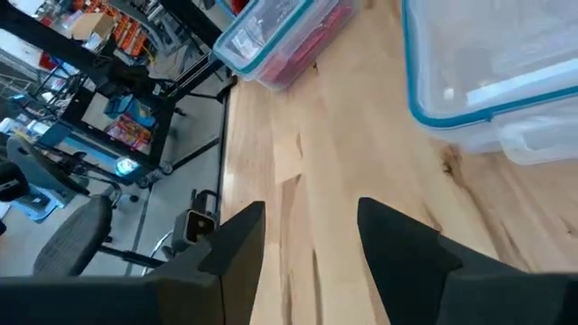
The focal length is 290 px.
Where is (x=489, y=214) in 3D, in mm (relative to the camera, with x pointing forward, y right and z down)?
(204, 141, 37)

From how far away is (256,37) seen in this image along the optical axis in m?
0.435

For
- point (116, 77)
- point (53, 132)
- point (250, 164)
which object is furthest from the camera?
point (53, 132)

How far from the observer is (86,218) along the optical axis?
1182 mm

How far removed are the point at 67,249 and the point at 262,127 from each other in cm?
113.0

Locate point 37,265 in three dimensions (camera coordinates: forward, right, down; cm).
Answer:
(120.5, -104.3, 43.1)

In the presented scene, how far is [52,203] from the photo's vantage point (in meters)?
2.092

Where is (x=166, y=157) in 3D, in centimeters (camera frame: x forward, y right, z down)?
(243.6, -101.8, -3.8)

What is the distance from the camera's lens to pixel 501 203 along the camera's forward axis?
0.203 metres

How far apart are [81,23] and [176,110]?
1303mm

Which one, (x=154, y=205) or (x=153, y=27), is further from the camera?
(x=153, y=27)

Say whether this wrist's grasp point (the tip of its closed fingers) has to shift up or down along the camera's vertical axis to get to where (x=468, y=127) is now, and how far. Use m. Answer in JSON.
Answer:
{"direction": "up", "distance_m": 0.040}

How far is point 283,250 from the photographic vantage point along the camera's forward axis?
0.297 meters

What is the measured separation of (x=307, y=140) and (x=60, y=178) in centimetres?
106.8

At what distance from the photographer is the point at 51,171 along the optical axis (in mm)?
1020

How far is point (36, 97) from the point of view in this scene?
188.5 centimetres

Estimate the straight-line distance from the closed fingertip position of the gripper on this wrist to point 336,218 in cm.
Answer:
17.5

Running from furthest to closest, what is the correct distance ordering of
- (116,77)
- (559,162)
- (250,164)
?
(116,77)
(250,164)
(559,162)

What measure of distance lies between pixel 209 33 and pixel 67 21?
10.934 ft

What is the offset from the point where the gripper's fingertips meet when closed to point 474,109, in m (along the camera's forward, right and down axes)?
(0.063, 0.099, -0.049)

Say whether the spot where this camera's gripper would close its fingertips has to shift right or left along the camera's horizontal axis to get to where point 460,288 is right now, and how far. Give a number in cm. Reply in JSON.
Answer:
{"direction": "right", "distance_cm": 2.1}

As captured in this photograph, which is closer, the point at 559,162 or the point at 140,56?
the point at 559,162

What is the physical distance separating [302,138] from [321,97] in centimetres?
6.3

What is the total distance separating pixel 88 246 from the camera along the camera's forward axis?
1.032 meters

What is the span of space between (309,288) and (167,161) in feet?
7.714

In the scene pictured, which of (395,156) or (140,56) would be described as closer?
(395,156)

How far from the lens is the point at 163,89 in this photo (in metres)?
0.716
